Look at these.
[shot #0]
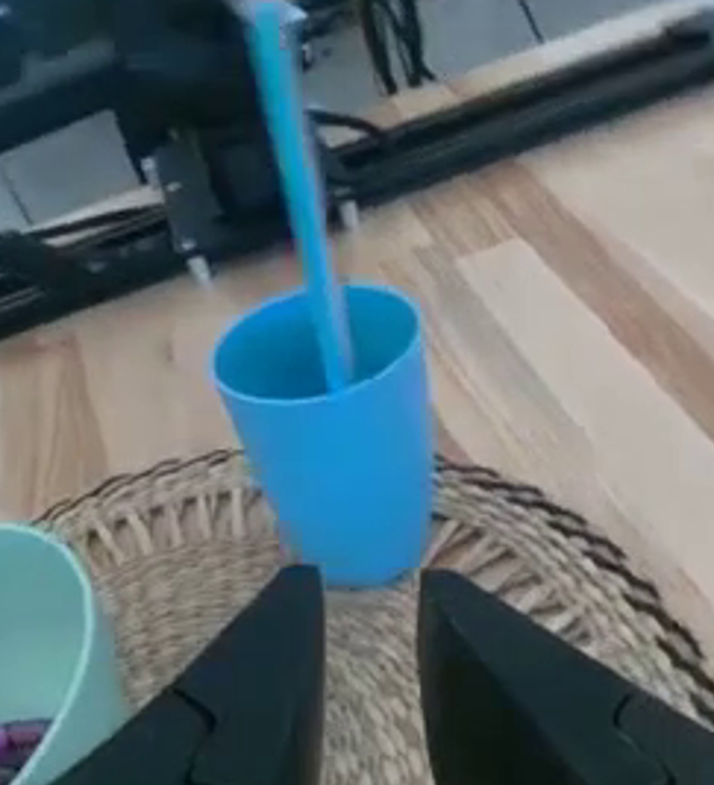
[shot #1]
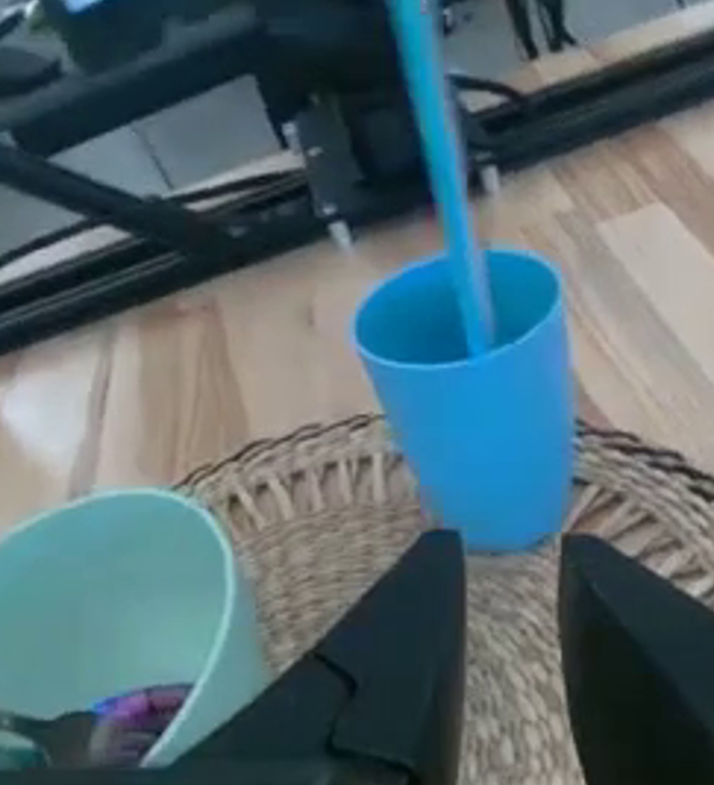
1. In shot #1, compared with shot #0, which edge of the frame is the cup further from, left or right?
Left
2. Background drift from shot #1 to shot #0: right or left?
Left
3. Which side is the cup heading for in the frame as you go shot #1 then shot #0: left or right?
Left
